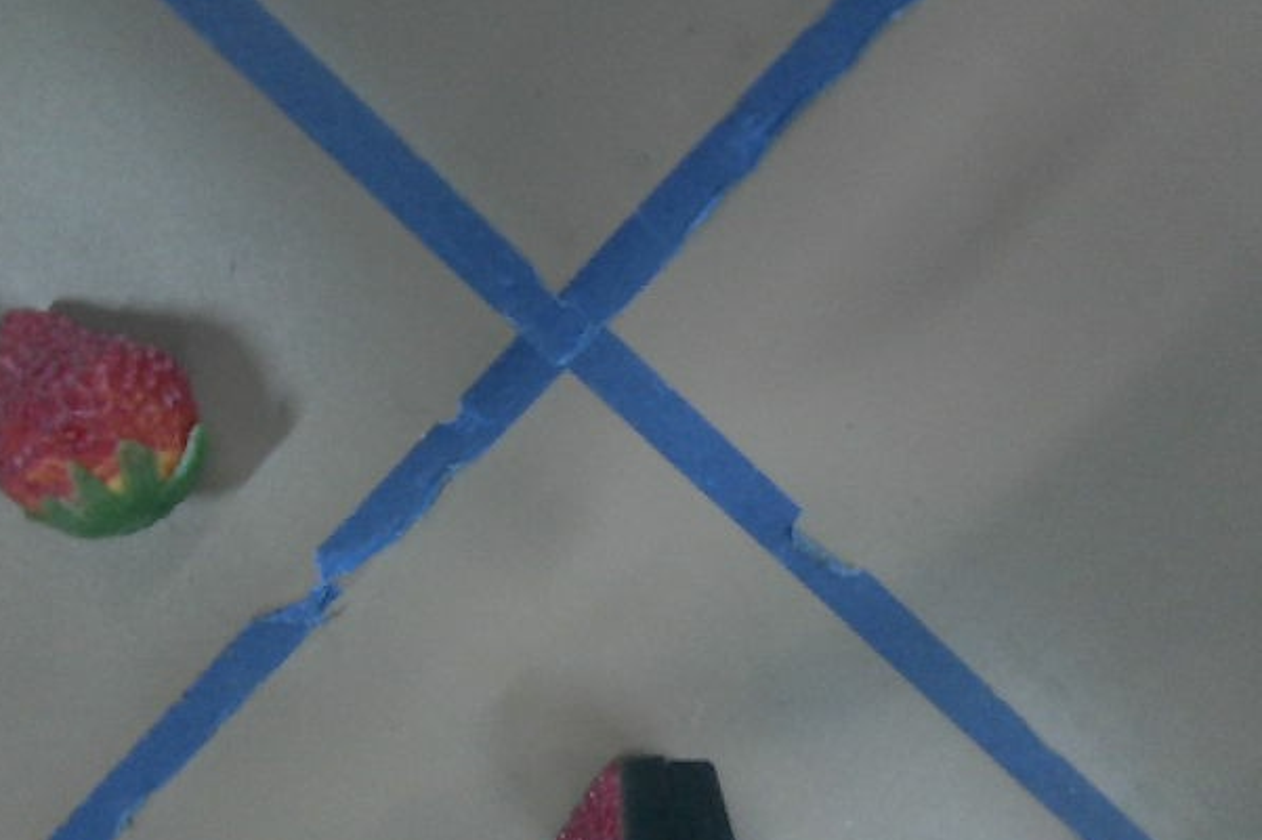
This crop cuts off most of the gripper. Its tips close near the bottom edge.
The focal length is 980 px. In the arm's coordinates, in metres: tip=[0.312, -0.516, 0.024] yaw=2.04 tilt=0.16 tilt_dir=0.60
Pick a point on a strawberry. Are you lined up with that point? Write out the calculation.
Strawberry: pixel (93, 437)
Going straight down, the gripper lands at: (654, 732)
Error right in the picture: about -0.083 m
Error up in the picture: about 0.068 m
Picture right, in the arm's axes = (cos(yaw), sin(yaw)) = (cos(2.04), sin(2.04)) = (-0.452, 0.892)
Picture up, in the arm's axes = (-sin(yaw), cos(yaw)) = (-0.892, -0.452)
Move = error right * picture right + error up * picture up = -0.083 * (-0.452, 0.892) + 0.068 * (-0.892, -0.452) = (-0.023, -0.105) m
Goal = tip + move = (0.312, -0.516) + (-0.023, -0.105) = (0.289, -0.621) m
Distance to move = sqrt((-0.023)^2 + (-0.105)^2) = 0.107 m
Lined up (within 0.02 m)? 0.107 >= 0.02, so no
